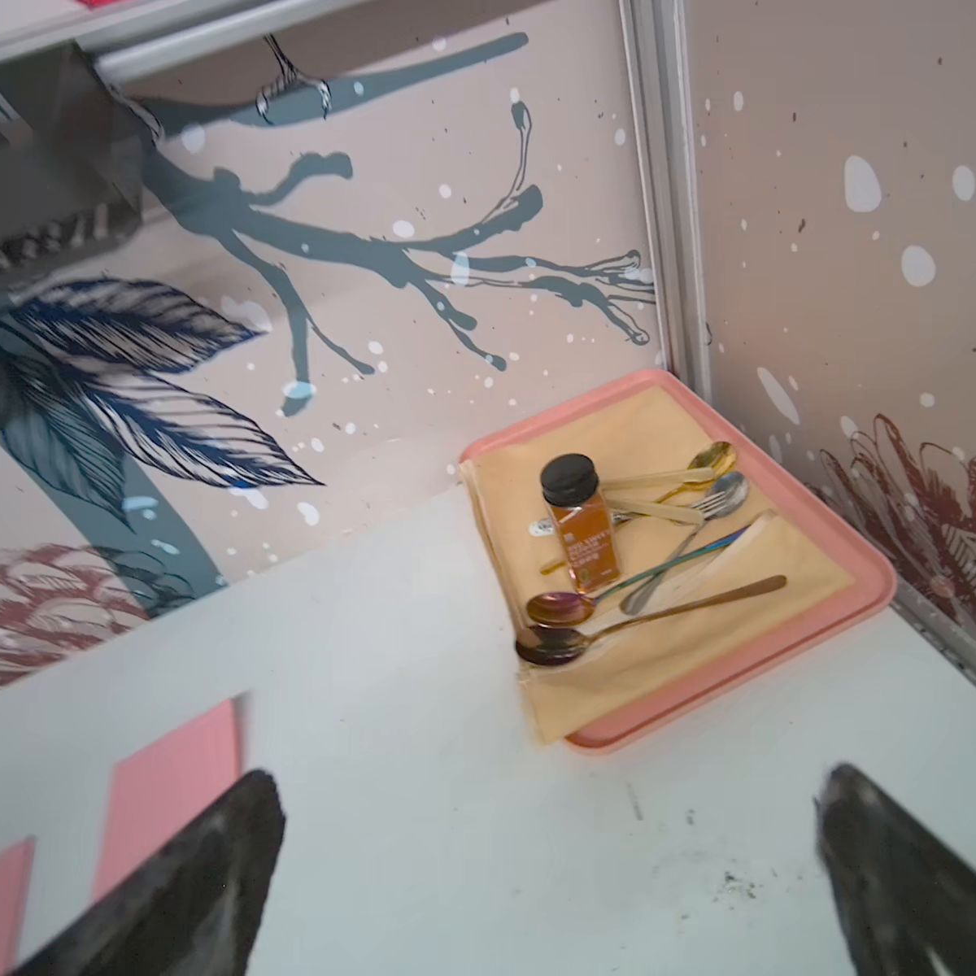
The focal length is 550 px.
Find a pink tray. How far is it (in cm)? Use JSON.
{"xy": [864, 598], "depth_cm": 38.5}
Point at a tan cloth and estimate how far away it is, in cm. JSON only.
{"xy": [642, 435], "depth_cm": 57.7}
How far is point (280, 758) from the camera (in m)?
0.419
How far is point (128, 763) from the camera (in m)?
0.451
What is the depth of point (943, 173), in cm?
29.8
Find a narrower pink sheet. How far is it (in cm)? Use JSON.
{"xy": [170, 781], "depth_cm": 42.8}
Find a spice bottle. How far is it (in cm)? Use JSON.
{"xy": [581, 520], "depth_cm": 40.8}
